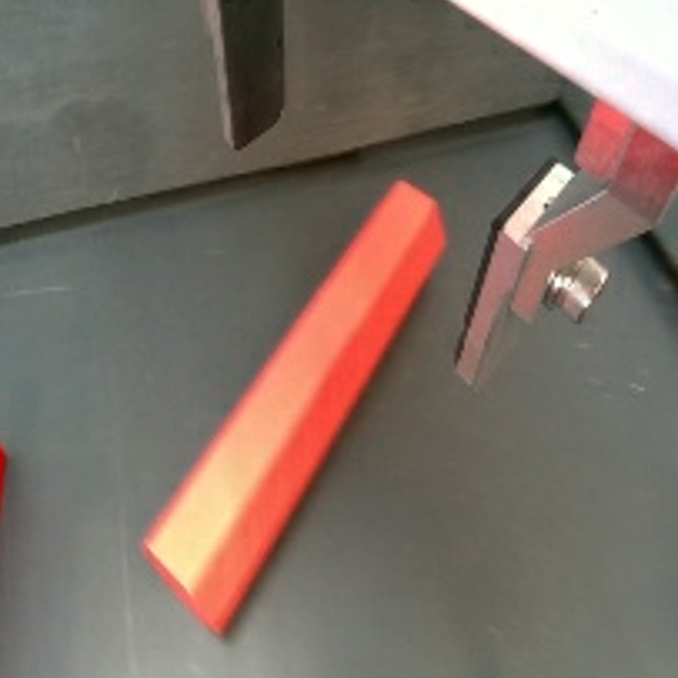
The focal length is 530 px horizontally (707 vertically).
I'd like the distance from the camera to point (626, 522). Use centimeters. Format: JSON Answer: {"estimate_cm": 19.4}
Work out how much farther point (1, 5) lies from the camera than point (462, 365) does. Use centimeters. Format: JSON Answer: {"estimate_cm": 8.6}
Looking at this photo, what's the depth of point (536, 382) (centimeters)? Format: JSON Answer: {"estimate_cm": 21.9}
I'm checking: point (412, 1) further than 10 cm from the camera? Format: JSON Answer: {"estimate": true}
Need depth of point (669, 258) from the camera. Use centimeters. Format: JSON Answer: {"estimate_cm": 24.4}
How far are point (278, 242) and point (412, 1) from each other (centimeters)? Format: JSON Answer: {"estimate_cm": 11.6}
